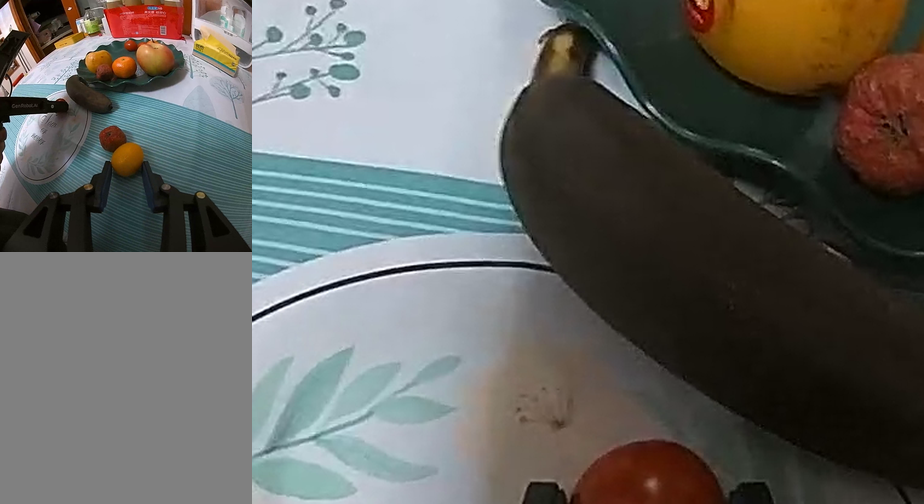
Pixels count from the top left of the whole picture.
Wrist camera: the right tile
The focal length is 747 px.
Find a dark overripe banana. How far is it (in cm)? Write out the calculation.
Location: (784, 323)
Edges: (711, 399), (823, 243)
Size in the image = √((823 - 711)² + (399 - 243)²) = 192 px
True size ≈ 3.4 cm
Distance from the camera = focal length × true size / size in the image = 747 × 3.4 / 192 = 13.2 cm
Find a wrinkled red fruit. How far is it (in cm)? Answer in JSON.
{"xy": [904, 124], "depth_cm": 14.3}
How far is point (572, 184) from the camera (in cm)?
13.1
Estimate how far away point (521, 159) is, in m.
0.137
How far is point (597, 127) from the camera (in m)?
0.135
